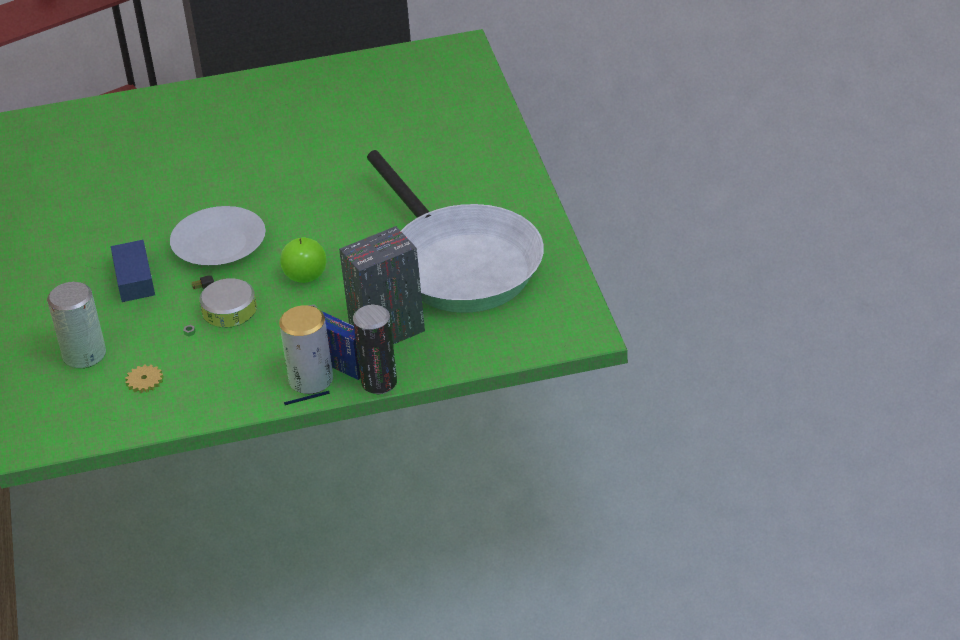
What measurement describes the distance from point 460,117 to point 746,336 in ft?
2.668

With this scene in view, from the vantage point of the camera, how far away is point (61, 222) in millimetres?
3123

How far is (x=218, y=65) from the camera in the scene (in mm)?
3725

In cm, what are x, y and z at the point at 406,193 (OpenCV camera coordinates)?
(-11.9, -20.4, 304.0)

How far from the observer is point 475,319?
2.876 m

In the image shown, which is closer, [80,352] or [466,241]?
[80,352]

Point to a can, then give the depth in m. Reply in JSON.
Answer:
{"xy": [76, 324], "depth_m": 2.780}

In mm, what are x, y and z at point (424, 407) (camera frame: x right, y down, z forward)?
(-107, 169, 3629)

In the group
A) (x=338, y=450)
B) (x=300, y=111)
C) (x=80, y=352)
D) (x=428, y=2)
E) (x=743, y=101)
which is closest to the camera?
(x=80, y=352)

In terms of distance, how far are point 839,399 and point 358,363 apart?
1.188 m

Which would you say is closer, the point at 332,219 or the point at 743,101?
the point at 332,219

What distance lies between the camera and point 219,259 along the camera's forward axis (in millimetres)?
3017

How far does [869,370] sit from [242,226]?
129.6 centimetres

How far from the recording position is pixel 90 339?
9.216 ft

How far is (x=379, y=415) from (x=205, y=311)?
793 mm

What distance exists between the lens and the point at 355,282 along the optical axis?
2.756 metres

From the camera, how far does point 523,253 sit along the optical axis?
9.784ft

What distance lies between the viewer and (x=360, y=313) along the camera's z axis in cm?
269.4
